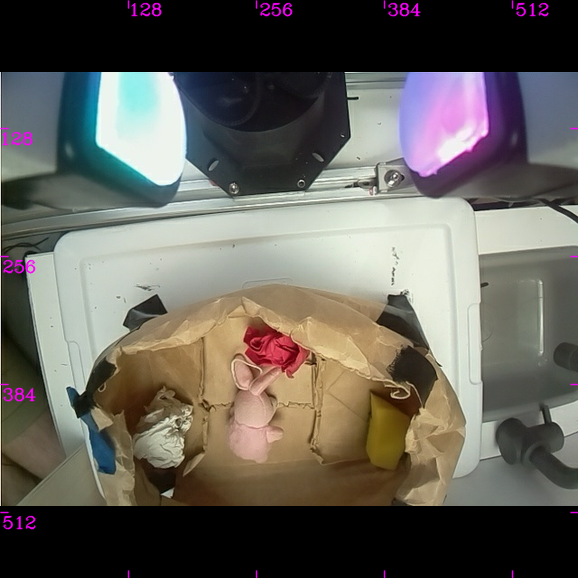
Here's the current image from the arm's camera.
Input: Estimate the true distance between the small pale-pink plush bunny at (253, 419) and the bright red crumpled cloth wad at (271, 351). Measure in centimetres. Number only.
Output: 6.4
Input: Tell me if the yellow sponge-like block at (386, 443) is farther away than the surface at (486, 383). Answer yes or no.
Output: no
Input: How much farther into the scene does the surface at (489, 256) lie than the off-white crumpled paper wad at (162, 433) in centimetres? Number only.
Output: 6.5
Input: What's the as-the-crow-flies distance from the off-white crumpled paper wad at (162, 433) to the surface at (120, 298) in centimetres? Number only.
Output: 12.7
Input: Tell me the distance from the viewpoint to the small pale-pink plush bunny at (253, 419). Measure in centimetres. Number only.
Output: 24.9
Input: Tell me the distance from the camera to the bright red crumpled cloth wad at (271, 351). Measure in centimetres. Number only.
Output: 23.7
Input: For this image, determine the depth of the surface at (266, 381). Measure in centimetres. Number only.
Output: 25.2
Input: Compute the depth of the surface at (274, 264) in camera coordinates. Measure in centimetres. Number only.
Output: 27.4
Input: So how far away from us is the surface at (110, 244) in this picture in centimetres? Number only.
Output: 26.6
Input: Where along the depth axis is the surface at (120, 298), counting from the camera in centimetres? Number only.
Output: 27.1
